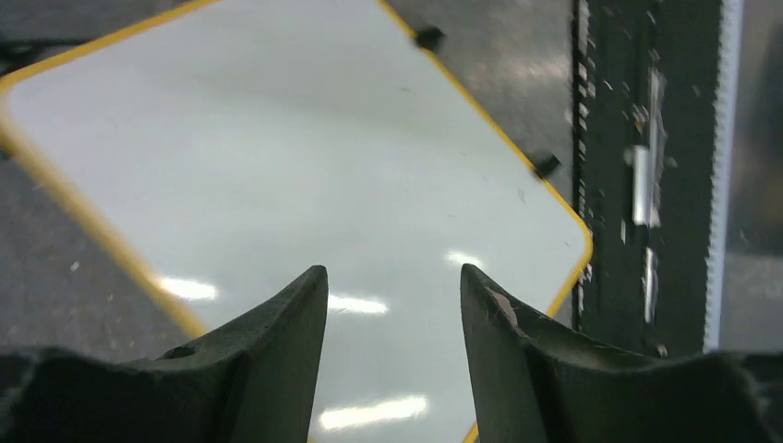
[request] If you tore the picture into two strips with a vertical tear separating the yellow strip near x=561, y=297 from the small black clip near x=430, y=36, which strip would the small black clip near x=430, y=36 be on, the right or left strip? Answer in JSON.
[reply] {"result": "left"}
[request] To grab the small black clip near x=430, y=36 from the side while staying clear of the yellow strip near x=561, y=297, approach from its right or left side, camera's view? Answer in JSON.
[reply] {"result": "left"}
